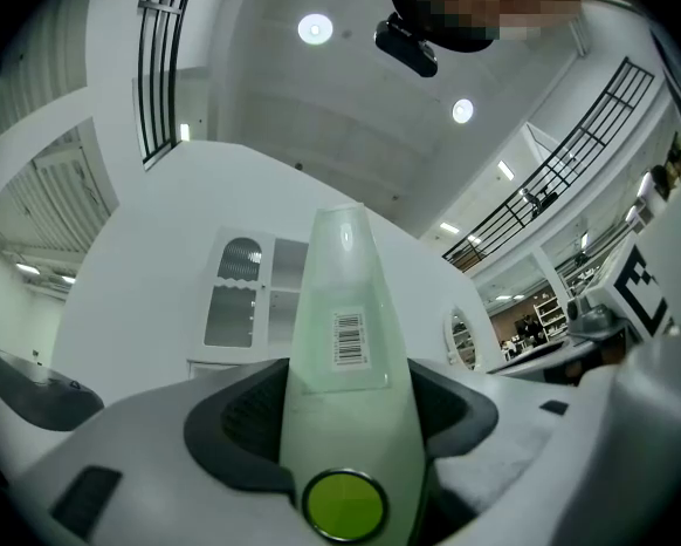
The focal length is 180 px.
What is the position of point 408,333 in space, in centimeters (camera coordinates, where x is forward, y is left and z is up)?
(123.8, -51.3, -45.6)

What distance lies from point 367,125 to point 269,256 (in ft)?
14.173

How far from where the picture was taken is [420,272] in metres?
1.743

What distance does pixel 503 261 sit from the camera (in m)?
3.027

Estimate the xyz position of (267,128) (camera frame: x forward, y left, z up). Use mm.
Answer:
(3175, 1670, 3257)

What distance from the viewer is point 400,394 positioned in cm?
7.8

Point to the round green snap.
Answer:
[344, 505]

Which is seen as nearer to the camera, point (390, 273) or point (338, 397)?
point (338, 397)

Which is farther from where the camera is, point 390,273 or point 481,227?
point 481,227

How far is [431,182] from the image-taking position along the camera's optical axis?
4.364 m

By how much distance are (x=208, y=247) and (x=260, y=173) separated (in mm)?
1104

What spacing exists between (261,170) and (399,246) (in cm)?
171.7

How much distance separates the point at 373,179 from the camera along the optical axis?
4.602 m

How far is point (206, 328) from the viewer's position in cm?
56.1

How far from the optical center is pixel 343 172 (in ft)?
14.350

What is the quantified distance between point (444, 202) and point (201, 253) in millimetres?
5306

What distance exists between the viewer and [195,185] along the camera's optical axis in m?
1.181
